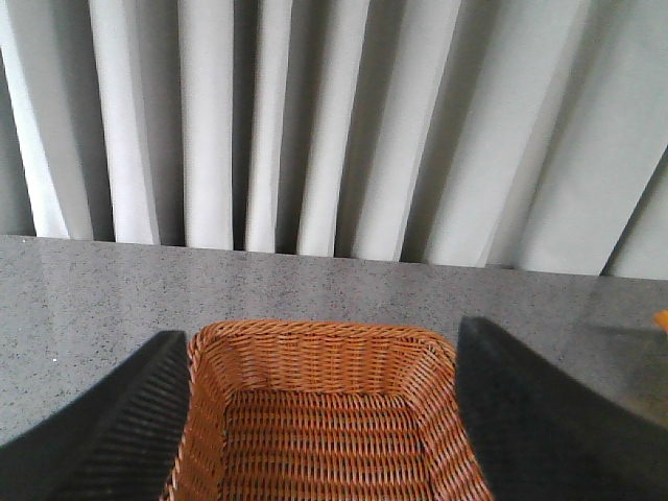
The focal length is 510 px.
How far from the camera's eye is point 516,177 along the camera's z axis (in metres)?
0.650

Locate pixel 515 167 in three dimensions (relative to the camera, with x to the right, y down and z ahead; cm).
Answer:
(22.0, -7.3, 62.6)

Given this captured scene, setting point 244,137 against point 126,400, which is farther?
point 244,137

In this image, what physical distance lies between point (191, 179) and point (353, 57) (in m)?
0.245

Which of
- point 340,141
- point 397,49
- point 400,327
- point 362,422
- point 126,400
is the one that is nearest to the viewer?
point 126,400

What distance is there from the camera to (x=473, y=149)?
24.72 inches

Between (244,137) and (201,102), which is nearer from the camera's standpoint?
(201,102)

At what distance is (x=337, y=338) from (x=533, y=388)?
0.410m

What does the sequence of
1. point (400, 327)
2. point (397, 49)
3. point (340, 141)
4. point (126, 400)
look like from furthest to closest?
1. point (340, 141)
2. point (397, 49)
3. point (400, 327)
4. point (126, 400)

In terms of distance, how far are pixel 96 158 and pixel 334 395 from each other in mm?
410

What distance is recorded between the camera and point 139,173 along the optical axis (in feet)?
2.005

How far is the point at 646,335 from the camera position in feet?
2.130

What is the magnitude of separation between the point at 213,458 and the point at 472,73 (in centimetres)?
47.7

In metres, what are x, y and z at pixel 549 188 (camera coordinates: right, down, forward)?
(0.285, -0.052, 0.683)

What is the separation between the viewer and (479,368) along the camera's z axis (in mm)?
100

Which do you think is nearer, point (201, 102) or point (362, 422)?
point (362, 422)

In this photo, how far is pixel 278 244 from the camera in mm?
705

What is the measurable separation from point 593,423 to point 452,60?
0.573 metres

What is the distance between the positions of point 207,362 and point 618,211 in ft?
1.802

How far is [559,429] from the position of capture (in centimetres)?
7.3

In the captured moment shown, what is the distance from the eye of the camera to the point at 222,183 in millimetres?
634

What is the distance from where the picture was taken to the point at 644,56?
1.880 feet

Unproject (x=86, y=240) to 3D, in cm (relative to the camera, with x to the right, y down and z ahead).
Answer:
(-32.0, 1.7, 66.4)
